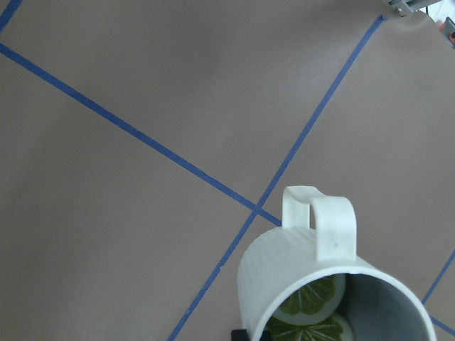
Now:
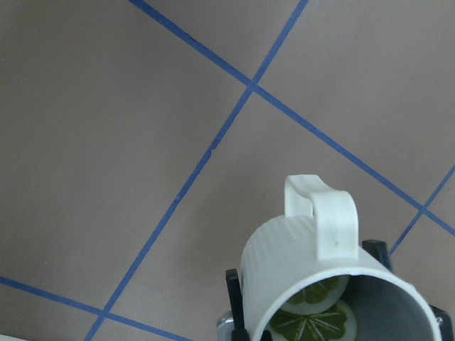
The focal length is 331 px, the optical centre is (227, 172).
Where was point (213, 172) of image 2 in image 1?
[221, 286]
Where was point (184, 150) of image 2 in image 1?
[195, 269]
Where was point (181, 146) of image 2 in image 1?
[192, 265]
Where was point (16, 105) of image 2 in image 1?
[48, 237]
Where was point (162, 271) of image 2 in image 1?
out of view
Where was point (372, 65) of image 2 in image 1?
[362, 186]
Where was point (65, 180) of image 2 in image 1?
[85, 301]
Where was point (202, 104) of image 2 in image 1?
[212, 227]
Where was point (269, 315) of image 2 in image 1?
moved
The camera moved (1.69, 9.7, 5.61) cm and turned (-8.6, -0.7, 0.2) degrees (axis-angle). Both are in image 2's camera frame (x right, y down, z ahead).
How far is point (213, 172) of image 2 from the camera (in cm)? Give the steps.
Same point in image 1: (221, 286)
Lens distortion: small
Without the rotation = (221, 286) rotated by (8.6, 0.7, -0.2) degrees = (226, 233)
Disparity in y = 233 - 172 = 61 px
Pixels from centre = 233 - 172 = 61 px
Depth = (focal length · move down - pixels from centre · move ahead) / disparity = (331 · 9.7 - 61 · 5.61) / 61 = (3210.7 - 342.21) / 61 = 2868.49 / 61 = 47.0 cm
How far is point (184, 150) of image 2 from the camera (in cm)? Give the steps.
Same point in image 1: (195, 269)
Lens distortion: small
Without the rotation = (195, 269) rotated by (8.6, 0.7, -0.2) degrees = (200, 217)
Disparity in y = 217 - 150 = 67 px
Pixels from centre = 217 - 172 = 45 px
Depth = (focal length · move down - pixels from centre · move ahead) / disparity = (331 · 9.7 - 45 · 5.61) / 67 = (3210.7 - 252.45) / 67 = 2958.25 / 67 = 44.2 cm
